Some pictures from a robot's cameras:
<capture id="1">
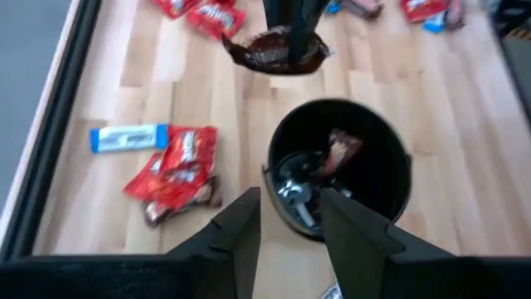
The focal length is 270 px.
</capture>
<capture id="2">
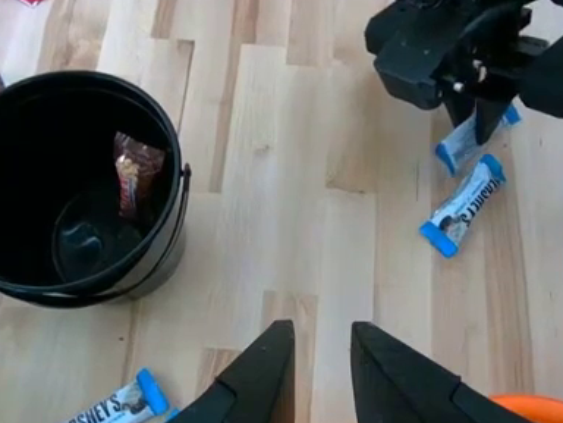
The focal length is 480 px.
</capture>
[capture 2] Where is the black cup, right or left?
left

